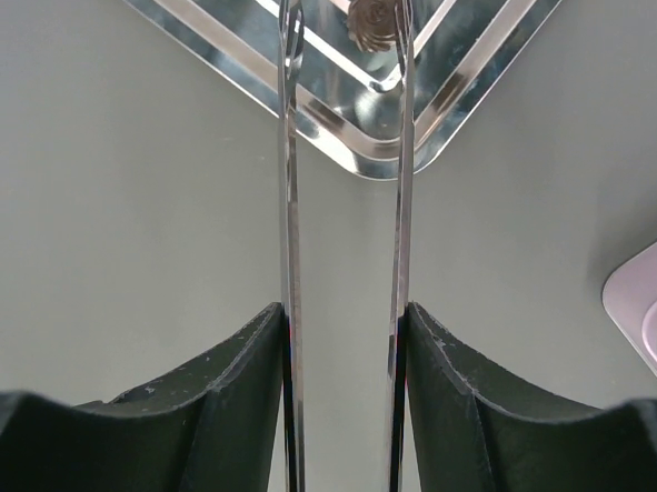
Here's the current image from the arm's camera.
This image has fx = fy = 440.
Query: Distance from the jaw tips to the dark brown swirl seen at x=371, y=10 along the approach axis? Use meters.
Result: 0.155 meters
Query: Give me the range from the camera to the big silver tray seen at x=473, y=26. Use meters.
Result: 0.218 meters
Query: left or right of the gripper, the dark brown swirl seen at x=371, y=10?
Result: right
